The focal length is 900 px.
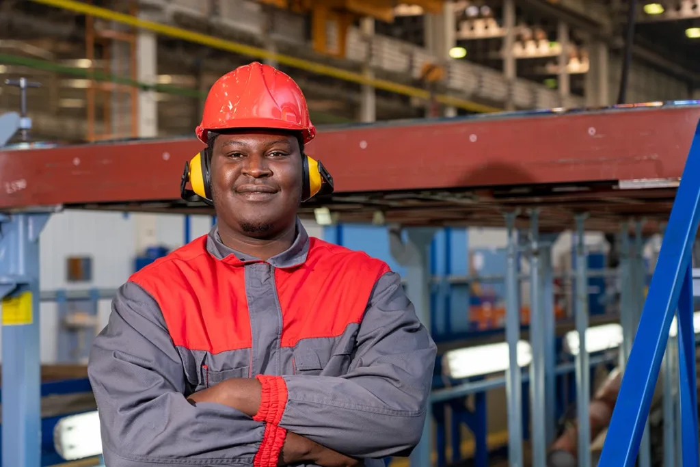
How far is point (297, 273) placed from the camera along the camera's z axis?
6.53 ft

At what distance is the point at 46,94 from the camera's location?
54.2ft

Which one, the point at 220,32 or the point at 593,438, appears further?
the point at 220,32

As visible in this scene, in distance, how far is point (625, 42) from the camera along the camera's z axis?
3.90 meters

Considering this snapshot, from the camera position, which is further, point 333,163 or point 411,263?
point 411,263

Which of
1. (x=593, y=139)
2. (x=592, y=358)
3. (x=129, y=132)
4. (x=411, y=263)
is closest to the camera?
(x=593, y=139)

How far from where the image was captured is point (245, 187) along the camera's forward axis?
192 cm

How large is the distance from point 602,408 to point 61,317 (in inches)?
277

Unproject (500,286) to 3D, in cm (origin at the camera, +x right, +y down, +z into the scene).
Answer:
(302, 107, 1794)

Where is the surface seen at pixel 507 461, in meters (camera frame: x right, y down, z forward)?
(1.53, 2.21, 8.70)

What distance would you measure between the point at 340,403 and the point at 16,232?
83.3 inches

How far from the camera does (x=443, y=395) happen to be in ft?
21.3

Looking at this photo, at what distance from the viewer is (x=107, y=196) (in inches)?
126

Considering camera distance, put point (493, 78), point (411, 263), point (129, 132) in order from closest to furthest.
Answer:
1. point (411, 263)
2. point (129, 132)
3. point (493, 78)

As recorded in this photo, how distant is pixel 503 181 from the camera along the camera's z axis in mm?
2711

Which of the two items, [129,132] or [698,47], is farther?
[129,132]

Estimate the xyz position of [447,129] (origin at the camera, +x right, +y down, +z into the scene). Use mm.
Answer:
(301, -321, 2771)

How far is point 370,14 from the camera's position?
1398 centimetres

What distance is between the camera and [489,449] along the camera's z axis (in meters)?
8.82

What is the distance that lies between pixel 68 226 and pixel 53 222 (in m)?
0.35

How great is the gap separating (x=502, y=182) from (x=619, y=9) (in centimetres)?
1467

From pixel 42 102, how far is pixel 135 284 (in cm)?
1581

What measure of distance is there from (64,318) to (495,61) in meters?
14.5
